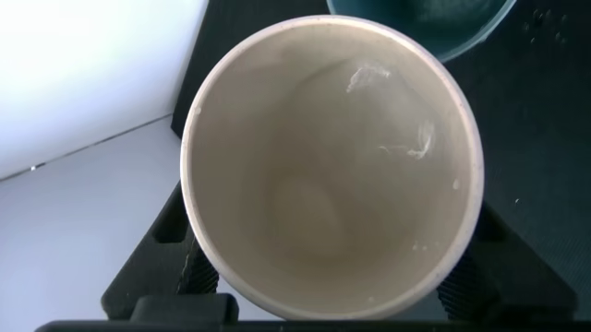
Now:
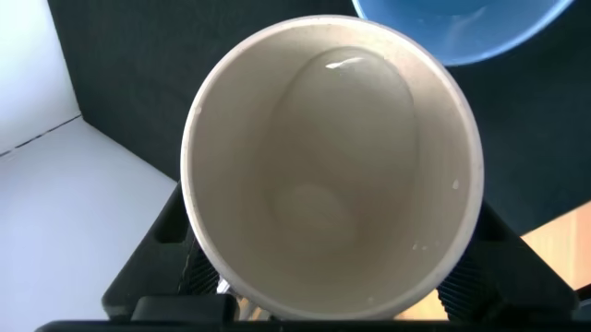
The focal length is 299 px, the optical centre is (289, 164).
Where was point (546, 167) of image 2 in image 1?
out of view
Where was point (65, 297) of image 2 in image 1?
out of view
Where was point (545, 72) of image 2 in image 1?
out of view
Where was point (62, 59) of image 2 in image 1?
[182, 66]
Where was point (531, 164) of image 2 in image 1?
out of view
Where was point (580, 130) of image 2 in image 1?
out of view
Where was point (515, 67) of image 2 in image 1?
out of view
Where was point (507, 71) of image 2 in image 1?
out of view
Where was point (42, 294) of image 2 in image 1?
out of view
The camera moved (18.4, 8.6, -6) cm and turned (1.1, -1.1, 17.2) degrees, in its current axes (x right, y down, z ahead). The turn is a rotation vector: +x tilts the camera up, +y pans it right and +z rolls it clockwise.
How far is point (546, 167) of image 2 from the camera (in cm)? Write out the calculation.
In image 1: out of view, so can't triangulate
Estimated depth ~ 22.0 cm
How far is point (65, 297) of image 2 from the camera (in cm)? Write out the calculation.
In image 1: out of view, so can't triangulate
Estimated depth ~ 38.8 cm
